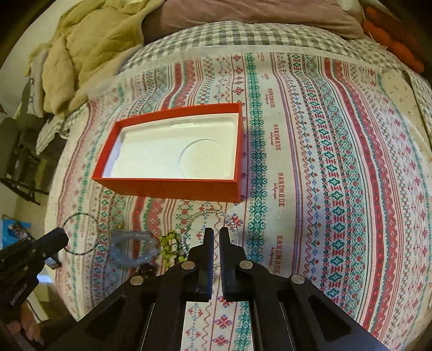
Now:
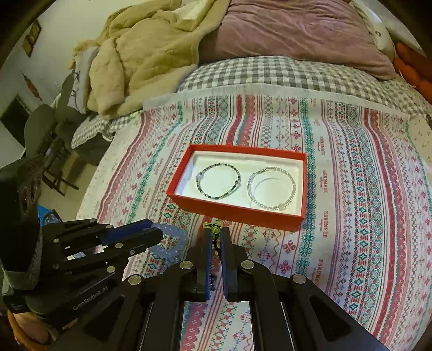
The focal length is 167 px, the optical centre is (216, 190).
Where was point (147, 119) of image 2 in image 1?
[93, 108]
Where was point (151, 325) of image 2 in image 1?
on the gripper
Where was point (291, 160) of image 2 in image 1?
[224, 115]
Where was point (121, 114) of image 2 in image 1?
[72, 109]
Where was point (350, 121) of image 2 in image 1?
[308, 72]
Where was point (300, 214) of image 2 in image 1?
[233, 177]
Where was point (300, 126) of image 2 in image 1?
[244, 81]
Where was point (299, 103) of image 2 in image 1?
[243, 59]
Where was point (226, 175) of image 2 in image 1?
[150, 146]
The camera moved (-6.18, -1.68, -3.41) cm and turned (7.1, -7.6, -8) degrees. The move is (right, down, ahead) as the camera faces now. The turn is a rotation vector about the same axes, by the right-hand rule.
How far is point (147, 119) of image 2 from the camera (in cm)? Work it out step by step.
In image 1: (93, 108)
Lens distortion: too large to triangulate
Depth: about 45.0 cm
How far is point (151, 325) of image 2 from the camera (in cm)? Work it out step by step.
In image 1: it moves with the camera, so can't triangulate
Depth: about 3.8 cm
